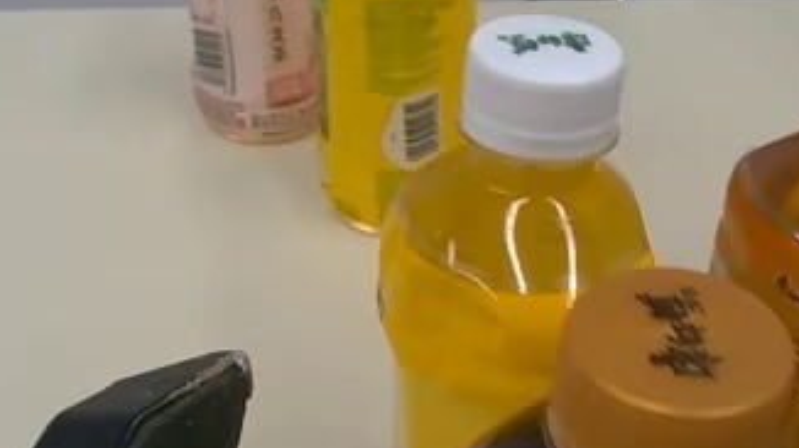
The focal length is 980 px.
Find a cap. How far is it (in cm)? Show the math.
Location: (670, 405)
Edge pixels: (558, 374), (784, 416)
Size in pixels = √((784 - 558)² + (416 - 374)²) = 230 px
True size ≈ 2.7 cm
Depth = focal length × true size / size in pixels = 980 × 2.7 / 230 = 11.5 cm
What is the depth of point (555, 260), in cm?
18.4
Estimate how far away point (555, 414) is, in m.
0.124
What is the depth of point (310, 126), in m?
0.437
